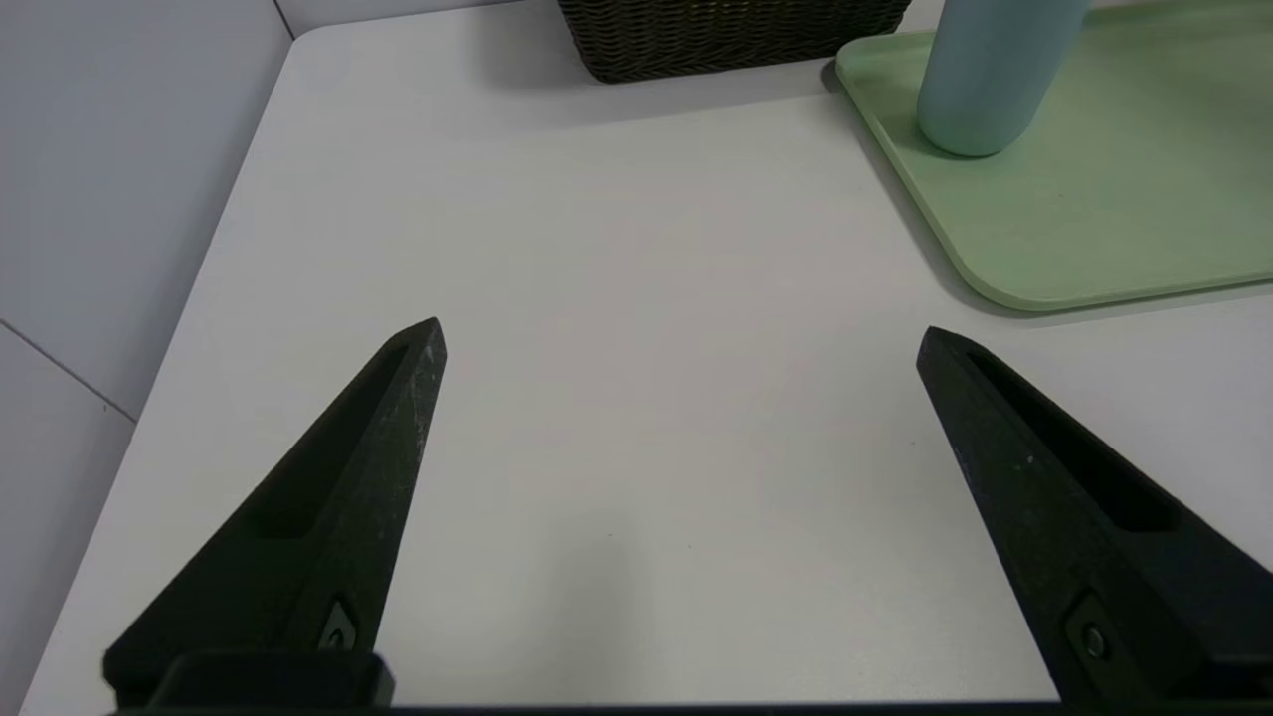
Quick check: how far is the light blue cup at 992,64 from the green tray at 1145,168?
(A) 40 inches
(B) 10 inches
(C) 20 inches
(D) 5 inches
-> D
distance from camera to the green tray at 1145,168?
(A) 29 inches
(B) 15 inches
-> B
